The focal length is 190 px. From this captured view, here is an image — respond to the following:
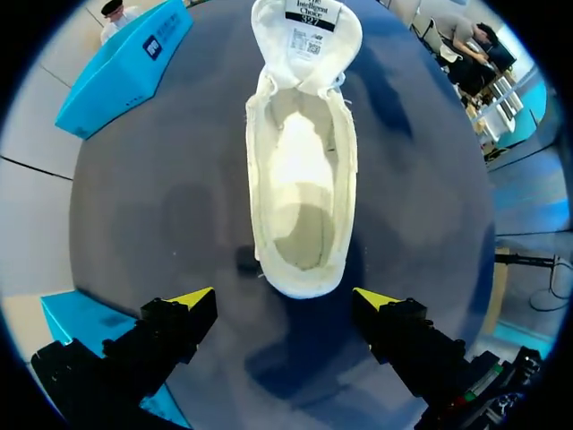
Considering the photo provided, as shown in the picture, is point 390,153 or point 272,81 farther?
point 390,153

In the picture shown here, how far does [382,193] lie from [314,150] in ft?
0.32

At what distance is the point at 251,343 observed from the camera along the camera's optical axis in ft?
0.66

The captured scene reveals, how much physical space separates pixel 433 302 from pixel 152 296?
0.41 m

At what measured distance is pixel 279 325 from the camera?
20.1 centimetres

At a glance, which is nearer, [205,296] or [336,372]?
[205,296]

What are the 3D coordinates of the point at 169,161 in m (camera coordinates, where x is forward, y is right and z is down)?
(0.227, -0.166, -0.083)

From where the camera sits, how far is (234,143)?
223mm

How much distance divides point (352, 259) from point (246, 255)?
120 millimetres

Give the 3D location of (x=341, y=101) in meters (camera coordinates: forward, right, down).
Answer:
(0.113, 0.041, -0.084)

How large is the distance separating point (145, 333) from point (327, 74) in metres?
0.18

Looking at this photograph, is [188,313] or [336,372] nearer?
[188,313]

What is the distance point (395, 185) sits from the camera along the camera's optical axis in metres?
0.21

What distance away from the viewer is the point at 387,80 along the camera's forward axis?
0.720 ft

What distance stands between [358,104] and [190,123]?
9.71 inches

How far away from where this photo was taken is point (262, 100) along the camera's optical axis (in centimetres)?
10.3

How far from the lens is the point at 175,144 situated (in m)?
0.23

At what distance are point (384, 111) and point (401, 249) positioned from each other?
194 mm

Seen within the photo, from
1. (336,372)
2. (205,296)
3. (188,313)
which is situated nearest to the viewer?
(188,313)

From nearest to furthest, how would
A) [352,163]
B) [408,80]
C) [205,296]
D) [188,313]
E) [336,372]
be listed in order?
1. [188,313]
2. [205,296]
3. [352,163]
4. [336,372]
5. [408,80]

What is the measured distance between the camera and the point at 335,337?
0.20 meters

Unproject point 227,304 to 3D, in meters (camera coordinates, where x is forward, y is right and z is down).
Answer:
(0.207, -0.069, 0.103)

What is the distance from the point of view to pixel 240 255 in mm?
211
